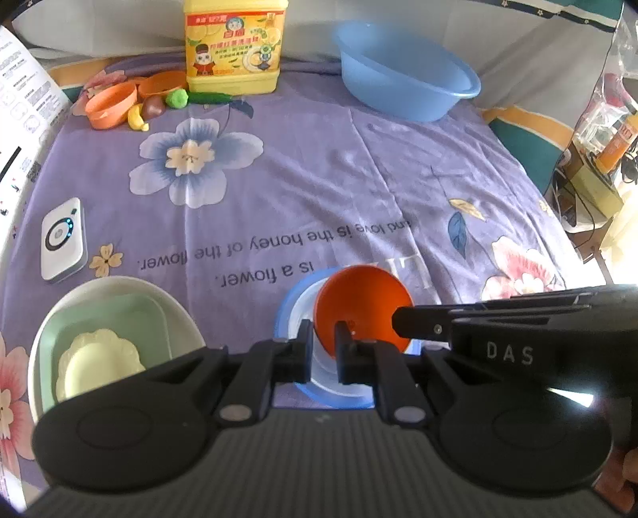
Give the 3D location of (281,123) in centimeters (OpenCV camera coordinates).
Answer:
(-5.6, -18.5, 38.3)

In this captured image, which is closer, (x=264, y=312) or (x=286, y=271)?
(x=264, y=312)

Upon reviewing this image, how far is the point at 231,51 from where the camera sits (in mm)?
341

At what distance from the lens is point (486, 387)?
0.06 meters

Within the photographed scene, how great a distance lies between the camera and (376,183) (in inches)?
13.66

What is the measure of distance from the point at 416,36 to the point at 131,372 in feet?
2.29

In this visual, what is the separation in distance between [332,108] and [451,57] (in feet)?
0.96

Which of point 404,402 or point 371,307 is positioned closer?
point 404,402

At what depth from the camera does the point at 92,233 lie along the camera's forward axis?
9.80 inches

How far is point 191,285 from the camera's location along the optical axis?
0.791 ft

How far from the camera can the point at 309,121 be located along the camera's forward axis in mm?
396

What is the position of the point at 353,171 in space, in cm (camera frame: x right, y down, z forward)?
(3.9, -10.4, 35.2)

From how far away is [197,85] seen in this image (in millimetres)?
374

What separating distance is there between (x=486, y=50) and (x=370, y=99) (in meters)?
0.37

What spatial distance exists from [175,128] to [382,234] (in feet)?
1.02

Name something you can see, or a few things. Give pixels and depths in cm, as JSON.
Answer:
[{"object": "purple flowered cloth", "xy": [319, 167], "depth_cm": 34.6}, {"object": "blue-rimmed plate", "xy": [285, 318], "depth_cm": 19.8}, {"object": "orange bowl", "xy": [361, 305], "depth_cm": 17.9}]

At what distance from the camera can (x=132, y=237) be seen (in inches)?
10.06

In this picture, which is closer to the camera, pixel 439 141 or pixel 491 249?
pixel 491 249
